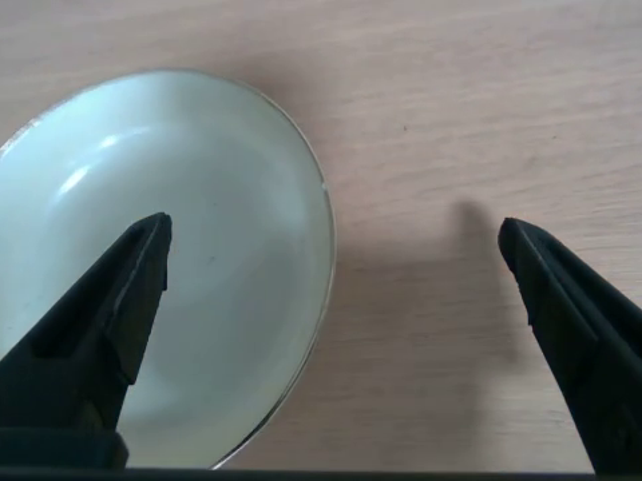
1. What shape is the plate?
Round
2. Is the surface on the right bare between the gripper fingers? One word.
Yes
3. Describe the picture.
A pale, shiny plate sits on a light wood-grain surface, with two black gripper fingers reaching in from the lower left and right.
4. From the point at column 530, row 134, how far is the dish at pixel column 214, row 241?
5.0 inches
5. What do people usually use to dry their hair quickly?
A hair dryer
